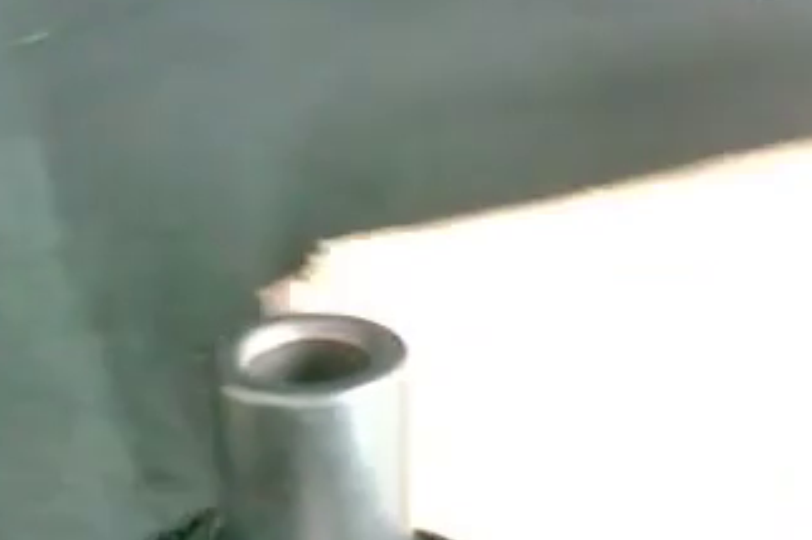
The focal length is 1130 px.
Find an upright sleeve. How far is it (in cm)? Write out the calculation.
Position in the image: (313, 465)
Opposite edges: (229, 513), (408, 507)
Size in the image = √((408 - 229)² + (513 - 507)²) = 179 px
True size ≈ 1.9 cm
Distance from the camera = focal length · true size / size in the image = 1130 · 1.9 / 179 = 12.0 cm
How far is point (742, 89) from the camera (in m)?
0.265
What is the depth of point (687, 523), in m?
0.267
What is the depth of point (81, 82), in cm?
22.0
